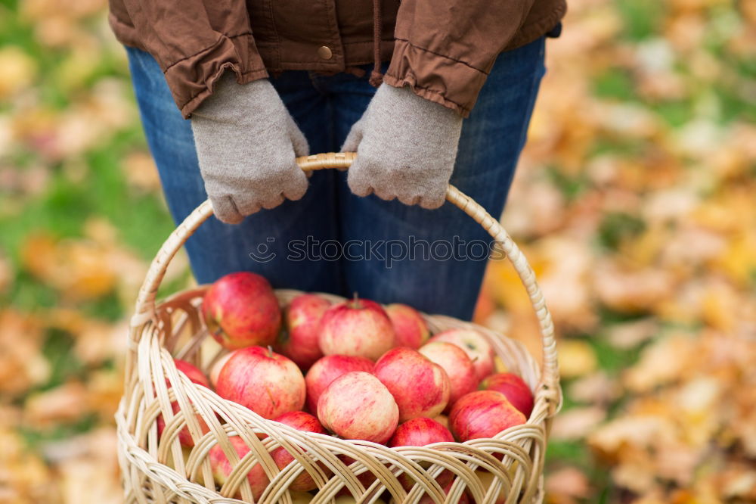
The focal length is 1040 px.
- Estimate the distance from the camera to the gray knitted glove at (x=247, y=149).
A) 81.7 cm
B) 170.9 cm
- A
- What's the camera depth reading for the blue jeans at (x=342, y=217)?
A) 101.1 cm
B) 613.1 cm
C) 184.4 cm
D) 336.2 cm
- A
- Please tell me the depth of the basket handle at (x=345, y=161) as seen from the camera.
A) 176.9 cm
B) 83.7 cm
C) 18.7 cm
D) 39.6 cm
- B
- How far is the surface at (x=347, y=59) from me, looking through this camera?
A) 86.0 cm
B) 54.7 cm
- A
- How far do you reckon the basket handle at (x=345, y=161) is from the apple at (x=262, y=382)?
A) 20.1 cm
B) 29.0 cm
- A
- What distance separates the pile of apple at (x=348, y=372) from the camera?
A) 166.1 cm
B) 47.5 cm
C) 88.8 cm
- C
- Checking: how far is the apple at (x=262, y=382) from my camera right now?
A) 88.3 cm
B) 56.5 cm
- A
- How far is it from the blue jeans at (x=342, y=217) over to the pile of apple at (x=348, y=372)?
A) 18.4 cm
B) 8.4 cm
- A
